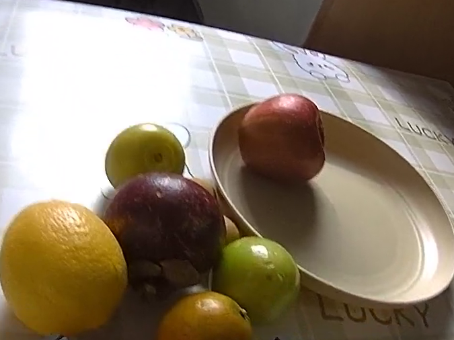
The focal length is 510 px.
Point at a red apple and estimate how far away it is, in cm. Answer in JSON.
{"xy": [280, 132], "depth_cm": 31.8}
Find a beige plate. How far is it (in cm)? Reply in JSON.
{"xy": [366, 232], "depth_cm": 34.3}
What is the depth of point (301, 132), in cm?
31.8
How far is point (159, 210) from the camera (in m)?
0.23
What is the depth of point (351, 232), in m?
0.34
